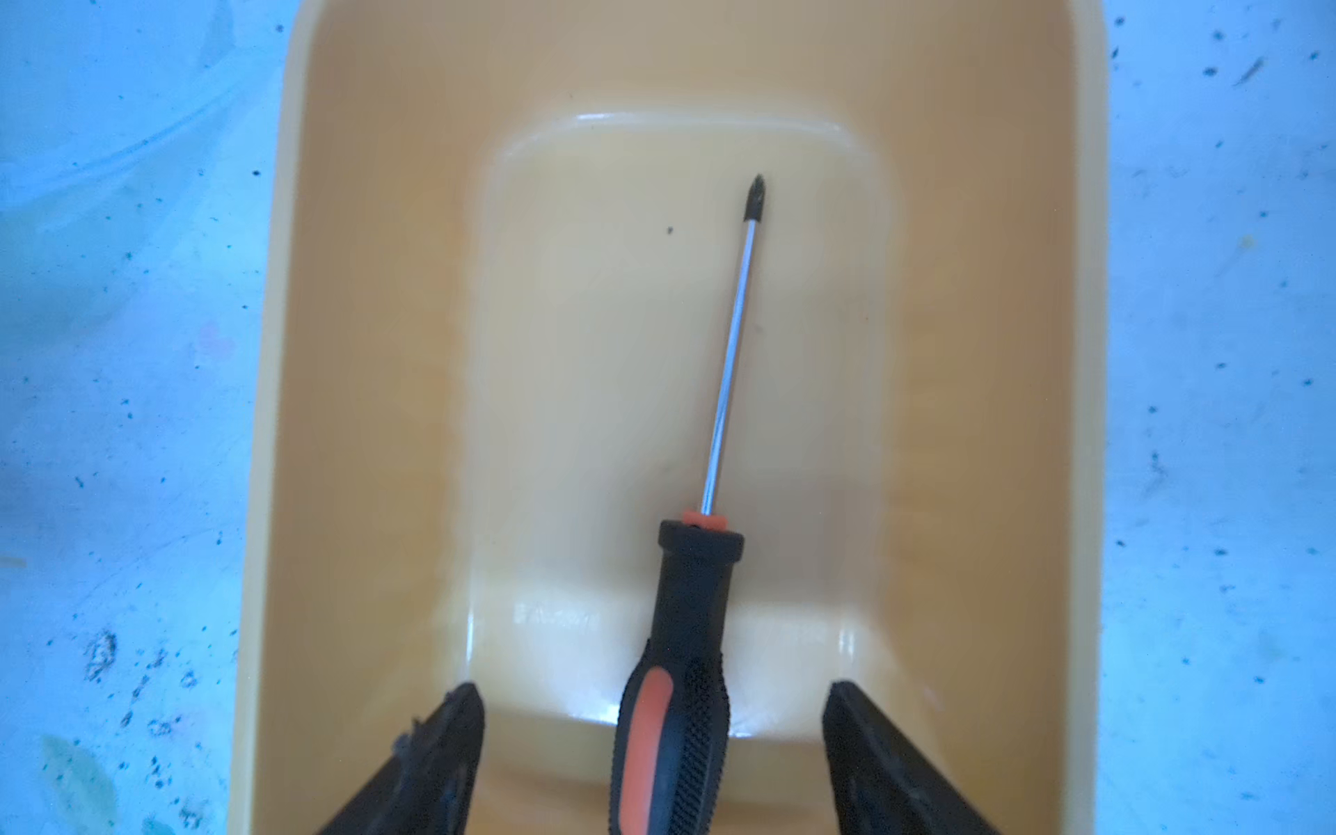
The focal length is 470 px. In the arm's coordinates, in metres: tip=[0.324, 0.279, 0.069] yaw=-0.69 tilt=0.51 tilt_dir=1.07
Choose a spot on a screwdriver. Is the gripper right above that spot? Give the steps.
Screwdriver: pixel (694, 615)
Going straight down, the gripper lands at: (675, 622)
Error right in the image ~ 0.006 m
Error up in the image ~ 0.002 m
Image right, in the arm's axes = (cos(yaw), sin(yaw)) = (cos(-0.69), sin(-0.69)) = (0.771, -0.637)
Image up, in the arm's axes = (-sin(yaw), cos(yaw)) = (0.637, 0.771)
Move = error right * image right + error up * image up = 0.006 * (0.771, -0.637) + 0.002 * (0.637, 0.771) = (0.006, -0.002) m
Target = tip + move = (0.324, 0.279) + (0.006, -0.002) = (0.330, 0.277) m
Distance to move = sqrt(0.006**2 + (-0.002)**2) = 0.006 m
Lined up (within 0.02 m)? 0.006 < 0.02, so yes
